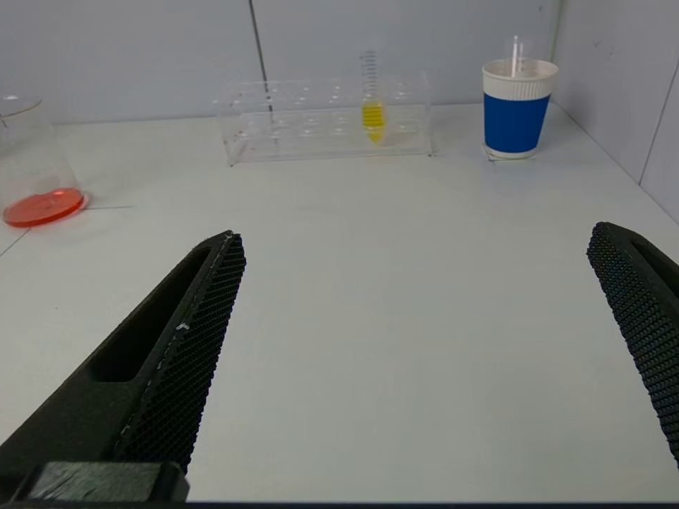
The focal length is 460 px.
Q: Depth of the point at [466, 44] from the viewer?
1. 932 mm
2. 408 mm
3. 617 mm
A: 3
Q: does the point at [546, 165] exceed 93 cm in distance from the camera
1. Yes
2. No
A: 2
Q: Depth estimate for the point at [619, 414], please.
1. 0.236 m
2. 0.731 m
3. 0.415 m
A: 1
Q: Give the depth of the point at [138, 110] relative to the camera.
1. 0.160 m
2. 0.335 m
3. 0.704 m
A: 3
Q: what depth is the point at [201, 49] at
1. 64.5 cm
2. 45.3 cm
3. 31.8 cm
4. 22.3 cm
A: 1
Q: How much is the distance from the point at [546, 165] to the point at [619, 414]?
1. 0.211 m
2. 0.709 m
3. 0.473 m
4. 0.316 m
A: 4
